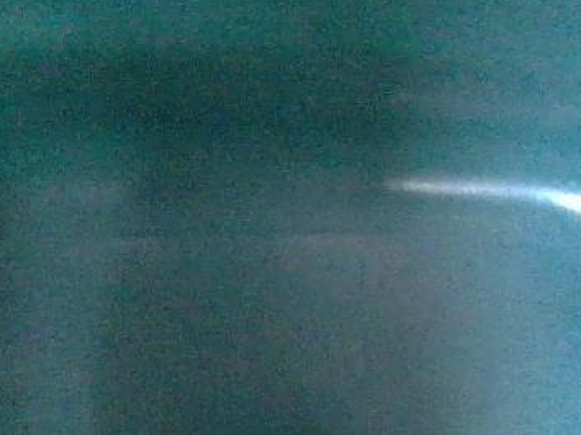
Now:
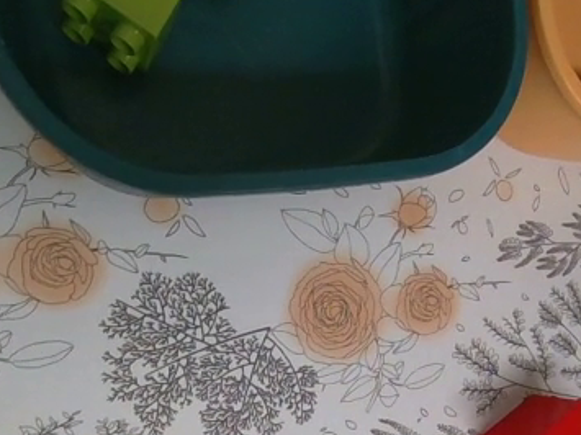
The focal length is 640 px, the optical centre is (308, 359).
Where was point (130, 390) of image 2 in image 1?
out of view
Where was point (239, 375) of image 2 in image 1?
out of view
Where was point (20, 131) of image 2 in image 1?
out of view
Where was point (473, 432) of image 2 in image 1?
out of view
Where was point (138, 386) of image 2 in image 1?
out of view
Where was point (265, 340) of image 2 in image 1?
out of view
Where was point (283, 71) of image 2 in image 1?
out of view
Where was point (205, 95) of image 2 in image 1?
out of view
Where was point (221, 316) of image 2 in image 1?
out of view
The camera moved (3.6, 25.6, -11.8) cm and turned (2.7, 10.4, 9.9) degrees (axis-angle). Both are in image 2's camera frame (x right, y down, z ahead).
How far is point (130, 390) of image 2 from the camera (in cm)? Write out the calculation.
Same point in image 1: out of view, so can't triangulate
Depth by eye: about 22.8 cm
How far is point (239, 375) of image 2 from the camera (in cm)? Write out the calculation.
Same point in image 1: out of view, so can't triangulate
Depth by eye: about 24.3 cm
